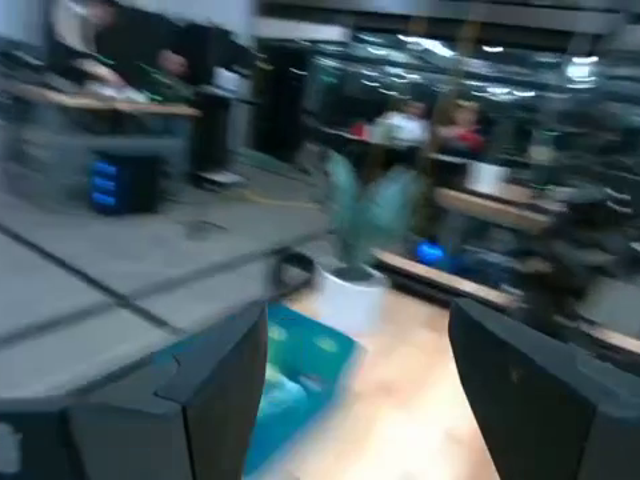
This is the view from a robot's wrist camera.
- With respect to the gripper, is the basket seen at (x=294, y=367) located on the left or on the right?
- left
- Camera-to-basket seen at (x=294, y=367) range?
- 51.3 cm
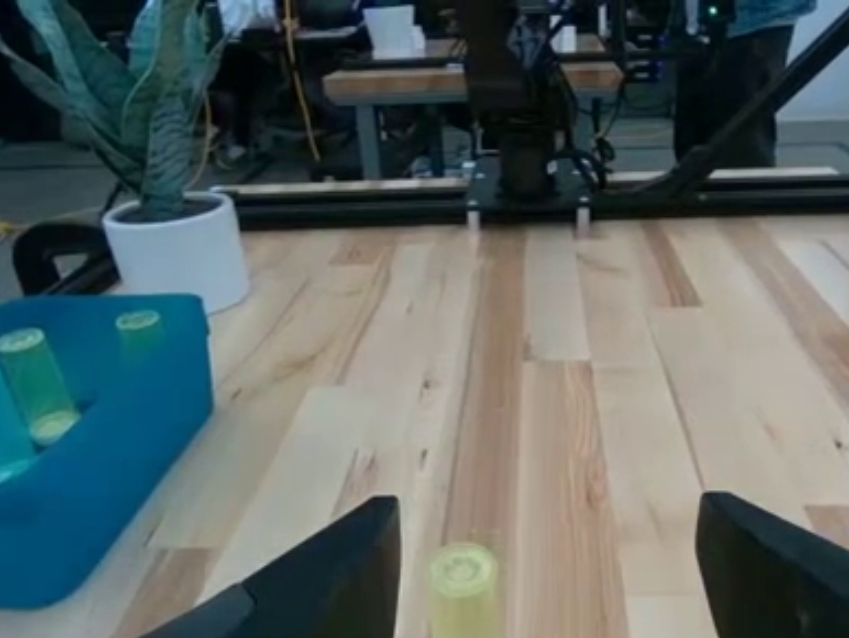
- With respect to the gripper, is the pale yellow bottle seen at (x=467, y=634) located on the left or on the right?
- left
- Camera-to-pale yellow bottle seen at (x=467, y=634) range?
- 22.5 cm
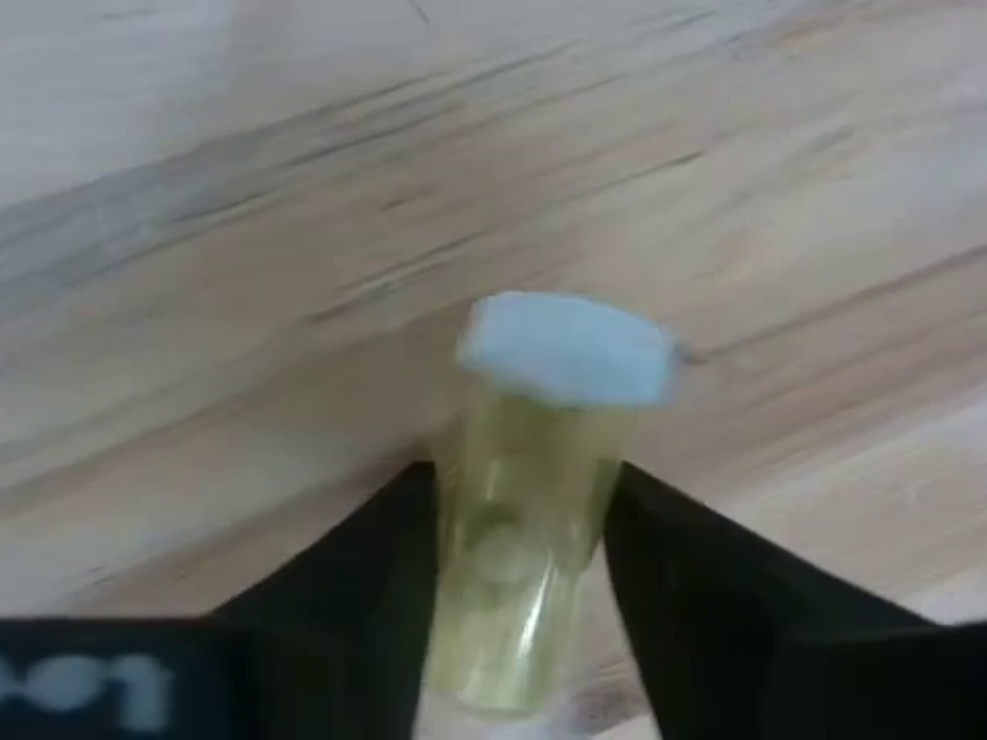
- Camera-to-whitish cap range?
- 9.3 cm
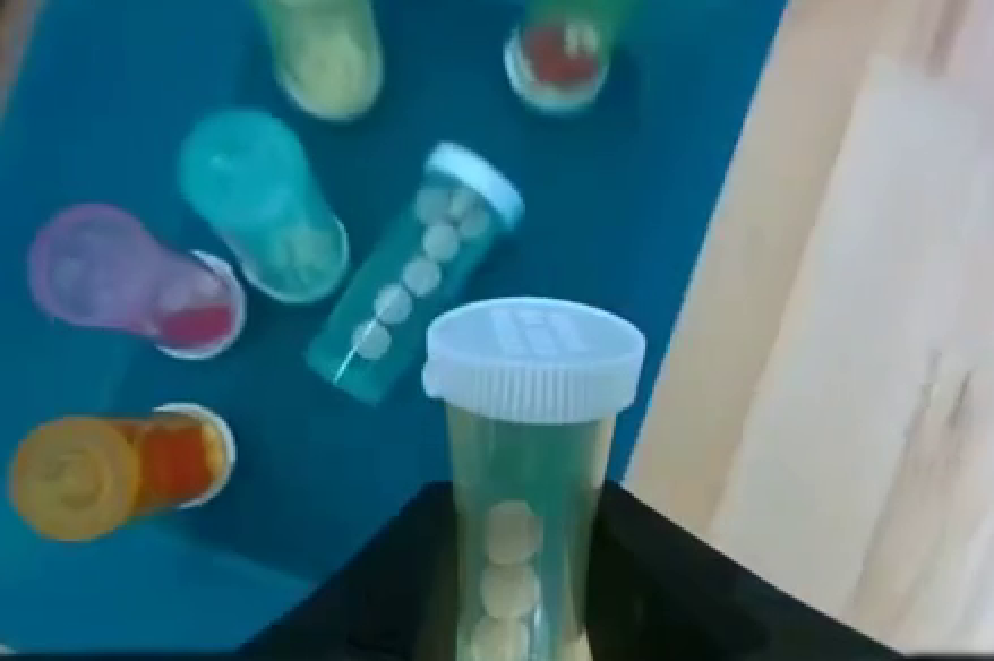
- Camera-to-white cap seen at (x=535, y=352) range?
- 8.8 cm
